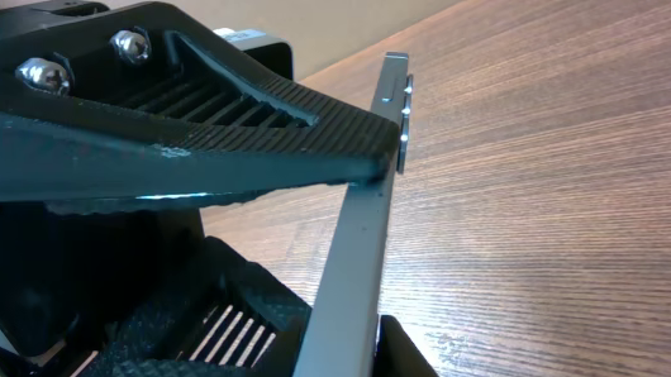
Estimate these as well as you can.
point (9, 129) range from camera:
61 millimeters.
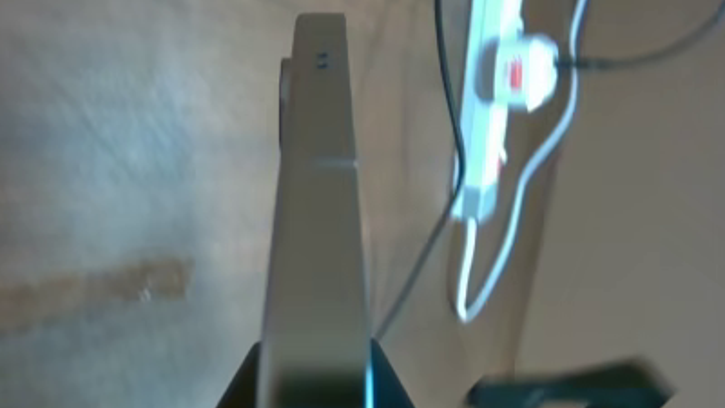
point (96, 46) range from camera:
166 millimeters.
